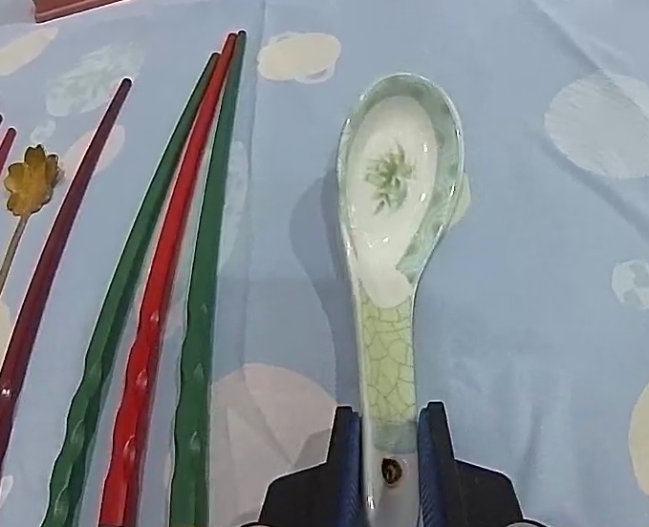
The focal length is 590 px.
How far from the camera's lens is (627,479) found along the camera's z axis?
0.106m

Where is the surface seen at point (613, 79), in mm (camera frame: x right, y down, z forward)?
(98, -65, 180)

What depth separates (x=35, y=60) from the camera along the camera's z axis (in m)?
0.282

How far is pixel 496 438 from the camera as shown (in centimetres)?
12.0

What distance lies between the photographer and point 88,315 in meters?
0.167

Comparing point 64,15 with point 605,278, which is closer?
point 605,278

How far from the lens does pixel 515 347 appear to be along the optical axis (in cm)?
13.1

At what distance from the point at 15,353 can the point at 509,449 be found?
0.465ft

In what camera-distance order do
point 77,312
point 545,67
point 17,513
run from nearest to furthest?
point 17,513, point 77,312, point 545,67

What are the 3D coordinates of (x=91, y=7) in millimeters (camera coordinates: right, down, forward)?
(-145, -155, 318)

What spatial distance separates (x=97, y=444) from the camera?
140 millimetres

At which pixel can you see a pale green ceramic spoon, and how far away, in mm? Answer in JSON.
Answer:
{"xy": [398, 182], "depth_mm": 154}

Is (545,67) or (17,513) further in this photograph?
(545,67)

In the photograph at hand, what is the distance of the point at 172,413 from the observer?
14.1 cm

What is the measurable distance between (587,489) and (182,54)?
227 mm

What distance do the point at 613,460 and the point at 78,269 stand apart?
0.161m

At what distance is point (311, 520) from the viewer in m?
0.085

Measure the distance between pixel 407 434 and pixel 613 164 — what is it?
0.100 meters
